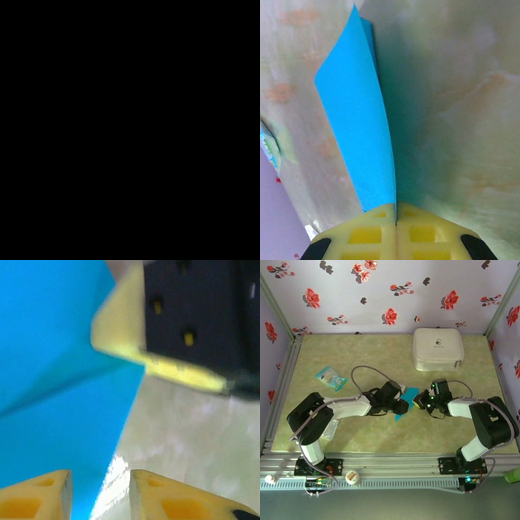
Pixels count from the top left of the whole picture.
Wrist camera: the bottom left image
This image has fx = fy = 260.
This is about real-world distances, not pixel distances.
the spot at pixel (36, 348) / the spot at pixel (40, 429) distance: 0.039 m
depth reading for the spot at pixel (182, 261): 0.098 m
lens-to-paper at (17, 324) distance: 0.124 m
